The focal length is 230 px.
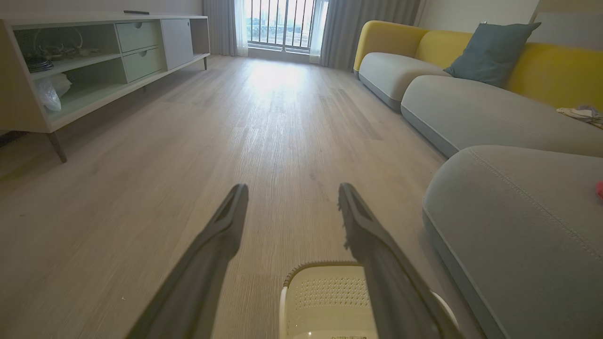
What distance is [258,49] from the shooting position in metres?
3.256

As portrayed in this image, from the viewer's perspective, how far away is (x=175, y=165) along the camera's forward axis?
950mm

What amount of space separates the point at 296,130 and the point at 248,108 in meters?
0.427

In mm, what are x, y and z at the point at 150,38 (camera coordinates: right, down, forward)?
(-872, -728, 1320)

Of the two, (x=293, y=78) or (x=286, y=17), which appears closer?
(x=293, y=78)

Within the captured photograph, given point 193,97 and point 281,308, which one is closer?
point 281,308

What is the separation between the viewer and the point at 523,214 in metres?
0.424

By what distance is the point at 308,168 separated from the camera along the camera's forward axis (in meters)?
1.040

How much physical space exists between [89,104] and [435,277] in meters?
1.436

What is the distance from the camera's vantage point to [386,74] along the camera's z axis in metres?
1.935

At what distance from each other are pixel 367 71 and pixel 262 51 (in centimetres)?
165.7

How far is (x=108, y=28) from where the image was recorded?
1.038 m

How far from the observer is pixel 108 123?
1.195 metres

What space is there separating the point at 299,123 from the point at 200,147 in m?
0.625

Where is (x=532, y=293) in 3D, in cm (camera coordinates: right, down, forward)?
(40.5, 22.8, 37.5)

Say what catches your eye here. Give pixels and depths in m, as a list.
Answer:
- long low TV cabinet [94, 60]: 0.976 m
- blue-grey cushion [490, 52]: 1.440 m

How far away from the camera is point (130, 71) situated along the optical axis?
1182 millimetres

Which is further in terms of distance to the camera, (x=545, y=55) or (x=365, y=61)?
(x=365, y=61)
